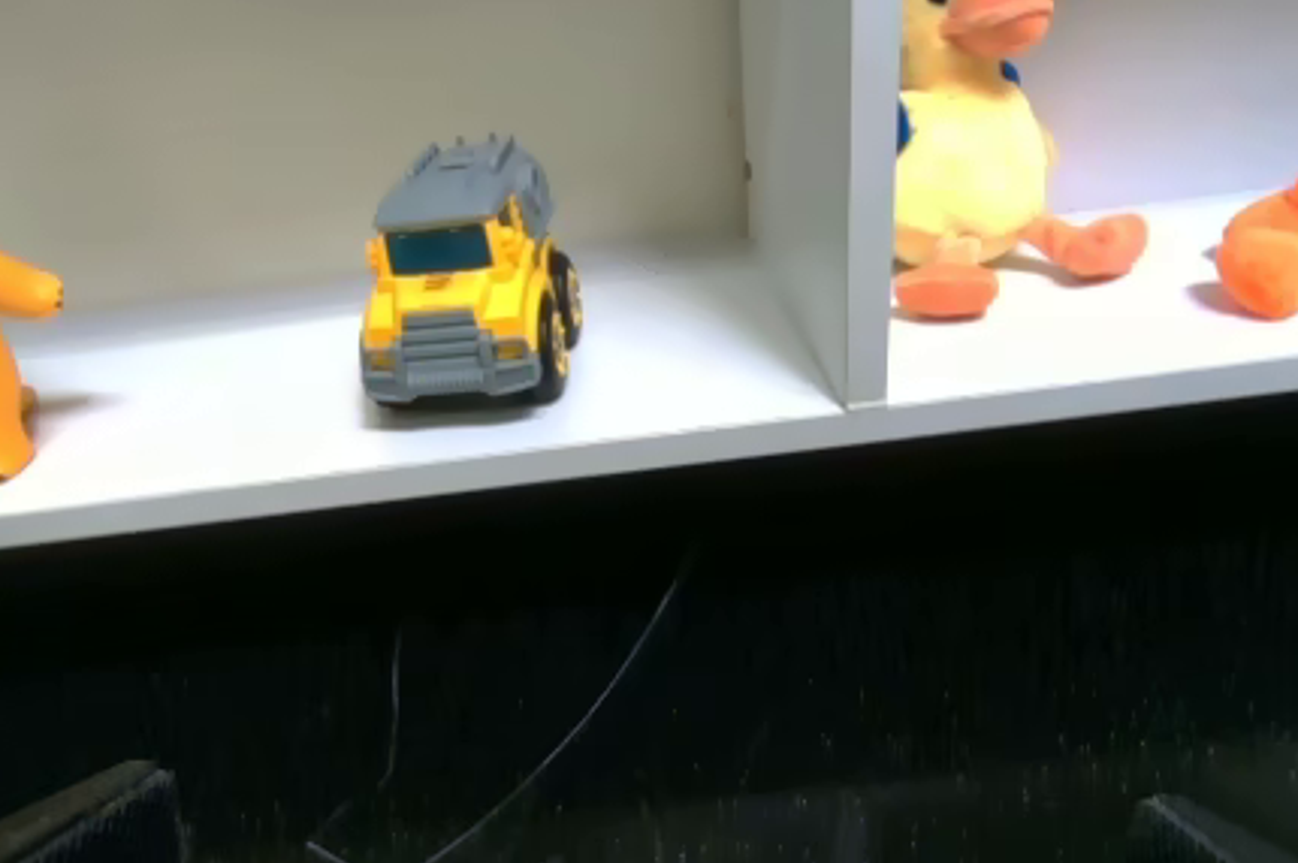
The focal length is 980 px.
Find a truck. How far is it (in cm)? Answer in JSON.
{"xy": [475, 315], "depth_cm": 30.1}
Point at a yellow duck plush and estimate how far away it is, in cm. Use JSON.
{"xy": [976, 152], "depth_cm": 33.4}
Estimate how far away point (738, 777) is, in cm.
30.2
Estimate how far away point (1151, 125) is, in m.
0.410
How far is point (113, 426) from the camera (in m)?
0.348
